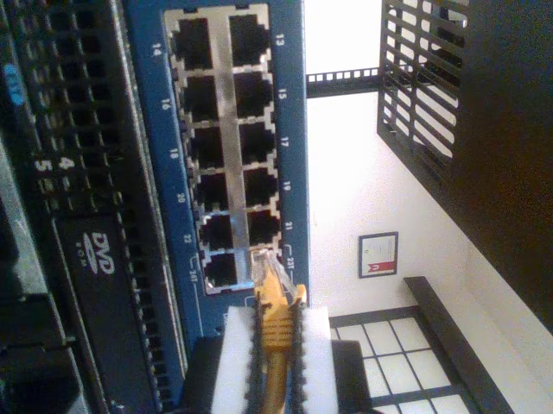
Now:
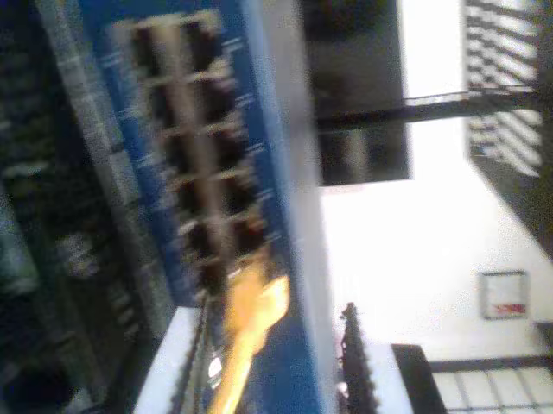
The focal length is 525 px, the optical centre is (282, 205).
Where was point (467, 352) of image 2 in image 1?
[344, 308]
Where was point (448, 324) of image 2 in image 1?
[328, 283]
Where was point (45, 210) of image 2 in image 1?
[68, 202]
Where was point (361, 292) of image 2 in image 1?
hidden
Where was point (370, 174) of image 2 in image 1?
hidden
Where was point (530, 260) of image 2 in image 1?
[401, 222]
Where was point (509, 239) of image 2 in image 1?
[383, 203]
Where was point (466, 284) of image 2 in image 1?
[345, 245]
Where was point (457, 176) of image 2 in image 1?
[339, 144]
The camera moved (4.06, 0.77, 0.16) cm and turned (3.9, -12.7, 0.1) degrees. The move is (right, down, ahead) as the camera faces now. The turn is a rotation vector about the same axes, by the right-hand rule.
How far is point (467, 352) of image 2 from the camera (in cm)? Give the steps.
Match in image 1: (344, 308)
Lens distortion: small
Corrected for the turn = (344, 308) rotated by (-3.9, 12.7, -0.1) degrees = (470, 352)
Parallax in x = 470 - 467 = 3 px, too small to triangulate
Estimated depth ~ 466.3 cm
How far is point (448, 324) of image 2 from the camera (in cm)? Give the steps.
Match in image 1: (328, 283)
Lens distortion: small
Corrected for the turn = (328, 283) rotated by (-3.9, 12.7, -0.1) degrees = (451, 324)
Parallax in x = 451 - 448 = 3 px, too small to triangulate
Estimated depth ~ 450.9 cm
